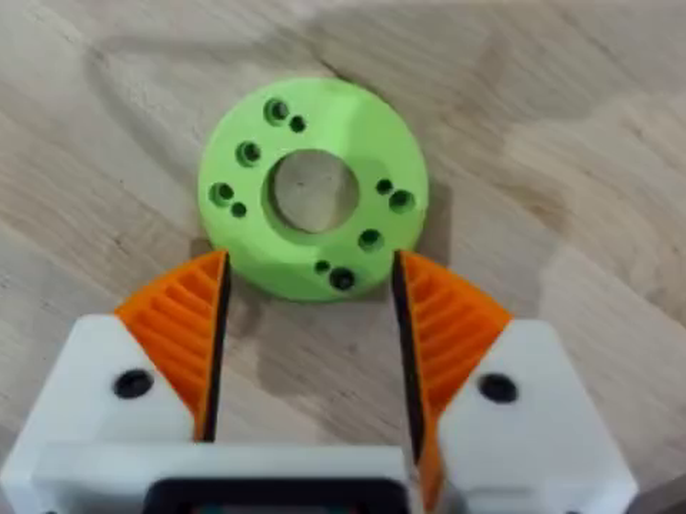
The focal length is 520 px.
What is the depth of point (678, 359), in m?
0.229
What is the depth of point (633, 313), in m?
0.225
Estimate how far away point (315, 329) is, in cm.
23.9
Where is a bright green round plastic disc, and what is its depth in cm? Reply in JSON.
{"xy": [305, 113], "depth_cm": 19.2}
